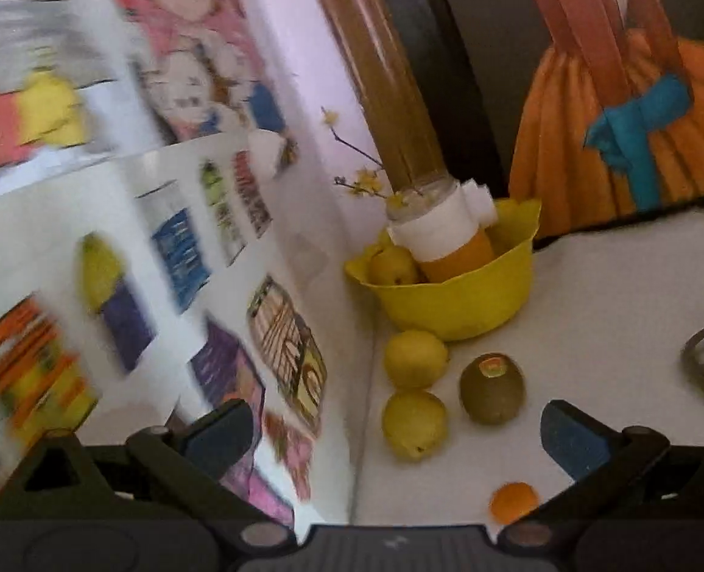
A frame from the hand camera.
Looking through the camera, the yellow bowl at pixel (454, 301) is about 41.8 centimeters away.
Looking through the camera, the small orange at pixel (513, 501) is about 25.4 centimeters away.
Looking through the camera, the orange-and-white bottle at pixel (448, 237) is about 43.6 centimeters away.
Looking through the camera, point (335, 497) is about 28.6 centimeters away.
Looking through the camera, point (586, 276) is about 48.0 centimeters away.
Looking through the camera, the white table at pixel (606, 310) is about 41.3 centimeters away.
